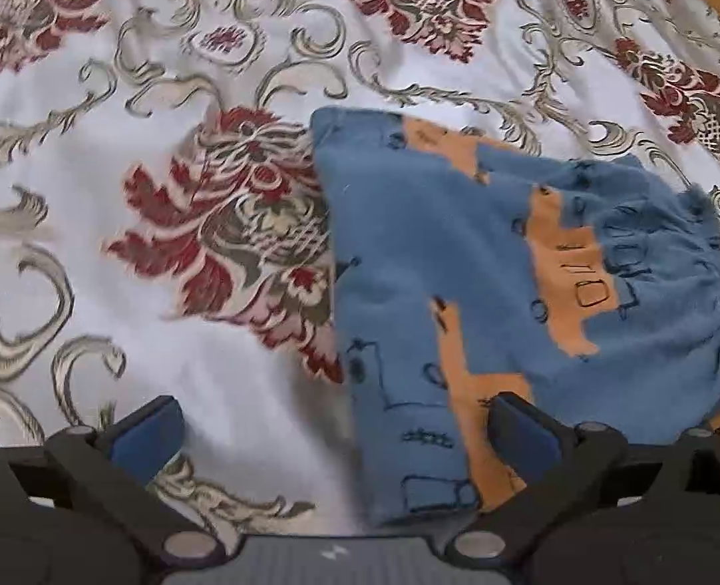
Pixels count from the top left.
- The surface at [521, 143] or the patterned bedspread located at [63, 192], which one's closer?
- The patterned bedspread located at [63, 192].
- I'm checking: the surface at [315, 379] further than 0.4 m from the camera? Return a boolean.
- False
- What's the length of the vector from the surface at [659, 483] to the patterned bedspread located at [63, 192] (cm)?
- 27.6 cm.
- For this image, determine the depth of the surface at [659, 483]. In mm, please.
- 69 mm.
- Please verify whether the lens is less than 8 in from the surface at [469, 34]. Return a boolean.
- False
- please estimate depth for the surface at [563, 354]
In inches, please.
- 7.0 in.
